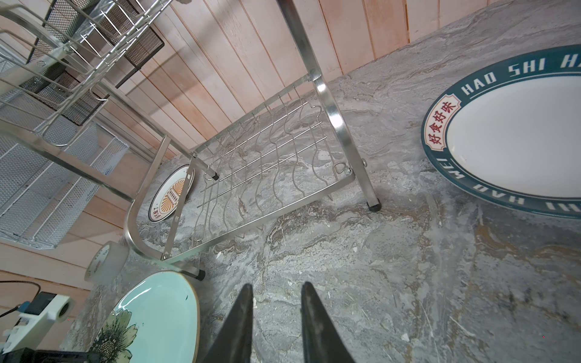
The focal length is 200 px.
Operator: Judging from the image, how far is the spot at (477, 35) from the spot at (277, 129)? [centimeters] A rough figure will do.
Robot: approximately 37 cm
Operator: Roughly how much farther back than the spot at (222, 217) is the spot at (241, 91)? [centimeters] A rough figure will do.
Robot: approximately 15 cm
Operator: As seen in the photo, which lies farther from the camera: the spot at (277, 129) or the spot at (396, 307)?
Robot: the spot at (277, 129)
